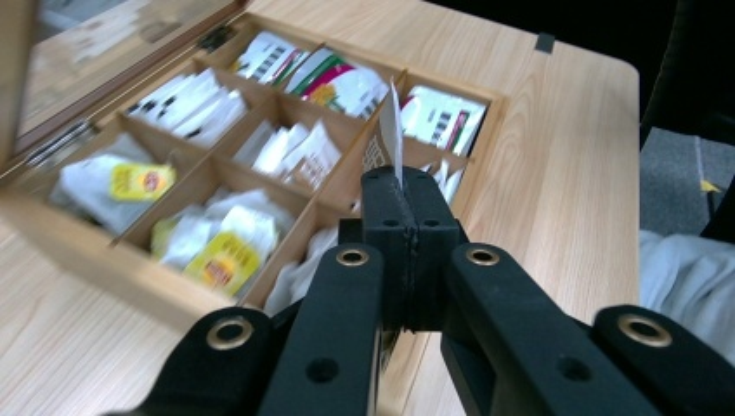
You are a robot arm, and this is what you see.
Seen from the camera, the spot at pixel <441, 177> lies at a depth of 0.23 m.
A string stretched from the spot at pixel <335, 52> to the spot at pixel <96, 383> would measure 0.27 m.
The spot at pixel <467, 21> and the spot at pixel <441, 177> are 0.36 m apart.
